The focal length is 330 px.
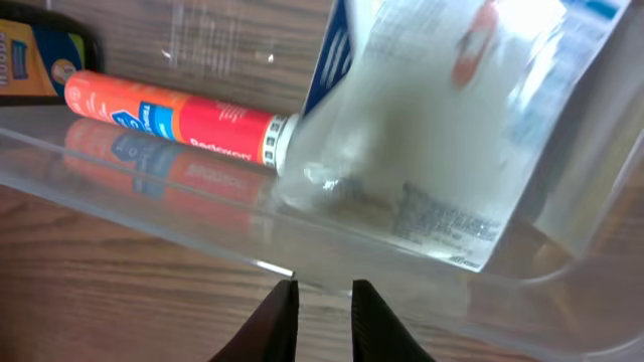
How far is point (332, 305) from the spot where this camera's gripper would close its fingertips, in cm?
13.0

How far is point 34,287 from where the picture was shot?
269 millimetres

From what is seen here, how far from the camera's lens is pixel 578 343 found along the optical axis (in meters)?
0.183

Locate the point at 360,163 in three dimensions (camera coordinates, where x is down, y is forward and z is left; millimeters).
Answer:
(-7, 143, -18)

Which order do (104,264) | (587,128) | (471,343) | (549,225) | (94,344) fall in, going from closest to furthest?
(587,128)
(549,225)
(471,343)
(104,264)
(94,344)

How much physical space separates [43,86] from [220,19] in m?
0.102

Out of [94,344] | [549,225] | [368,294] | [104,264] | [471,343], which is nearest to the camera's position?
[368,294]

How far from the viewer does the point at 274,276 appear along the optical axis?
0.219m

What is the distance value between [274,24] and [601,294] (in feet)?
0.766

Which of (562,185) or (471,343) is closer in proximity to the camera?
(562,185)

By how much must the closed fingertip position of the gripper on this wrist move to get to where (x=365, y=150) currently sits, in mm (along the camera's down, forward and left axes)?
(-47, 46, -20)

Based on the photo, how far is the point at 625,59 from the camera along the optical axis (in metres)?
0.137

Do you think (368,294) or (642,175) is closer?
(368,294)

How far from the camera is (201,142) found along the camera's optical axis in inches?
6.75

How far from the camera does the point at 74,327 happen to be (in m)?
0.270

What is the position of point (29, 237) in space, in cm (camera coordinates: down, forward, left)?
(4.6, 25.8, 23.1)

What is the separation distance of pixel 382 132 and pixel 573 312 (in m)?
0.151

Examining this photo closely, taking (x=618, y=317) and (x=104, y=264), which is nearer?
(x=618, y=317)

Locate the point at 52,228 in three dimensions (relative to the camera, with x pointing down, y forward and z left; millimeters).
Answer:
(38, 251, 207)

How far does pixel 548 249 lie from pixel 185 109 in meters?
0.205

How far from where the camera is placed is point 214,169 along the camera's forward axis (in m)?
0.187

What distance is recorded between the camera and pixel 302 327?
22.4cm

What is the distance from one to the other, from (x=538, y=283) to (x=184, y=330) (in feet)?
0.784

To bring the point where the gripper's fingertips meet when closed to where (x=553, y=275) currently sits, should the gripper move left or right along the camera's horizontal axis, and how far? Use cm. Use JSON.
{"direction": "right", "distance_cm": 12.6}

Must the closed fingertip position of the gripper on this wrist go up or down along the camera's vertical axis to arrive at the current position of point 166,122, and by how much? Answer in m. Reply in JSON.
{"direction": "up", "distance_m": 0.065}

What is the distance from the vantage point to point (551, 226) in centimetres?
16.6

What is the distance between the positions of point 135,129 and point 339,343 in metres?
0.187
